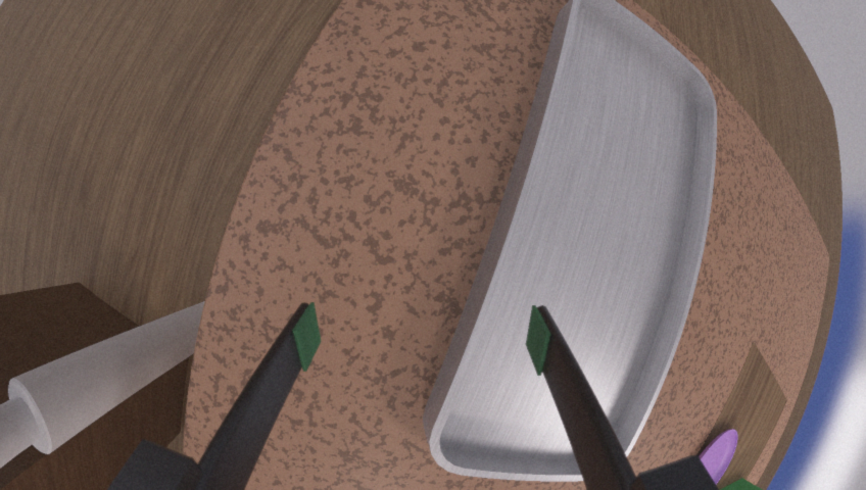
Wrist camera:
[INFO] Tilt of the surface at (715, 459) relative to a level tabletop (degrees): 0
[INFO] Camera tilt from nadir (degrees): 10
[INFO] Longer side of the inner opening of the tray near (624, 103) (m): 0.37
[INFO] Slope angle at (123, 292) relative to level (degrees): 0
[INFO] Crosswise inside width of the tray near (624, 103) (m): 0.17
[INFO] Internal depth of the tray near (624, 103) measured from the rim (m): 0.02
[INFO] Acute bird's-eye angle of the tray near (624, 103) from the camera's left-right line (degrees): 70
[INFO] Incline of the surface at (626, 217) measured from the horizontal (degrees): 0
